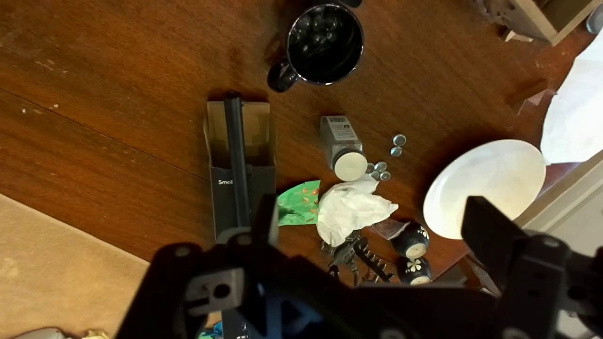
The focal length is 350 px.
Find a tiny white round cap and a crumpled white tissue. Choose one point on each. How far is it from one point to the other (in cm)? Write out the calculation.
Tiny white round cap: pixel (349, 166), depth ~ 43.0 cm
Crumpled white tissue: pixel (351, 209), depth ~ 58.3 cm
Offset across the image ~ 7.4 cm
Depth offset = 58.3 - 43.0 = 15.3 cm
Total distance = sqrt(offset across the image**2 + depth offset**2) = sqrt(7.4**2 + 15.3**2) = 17.0 cm
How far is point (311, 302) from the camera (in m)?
0.08
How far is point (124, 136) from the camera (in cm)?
47.8
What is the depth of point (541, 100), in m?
0.55
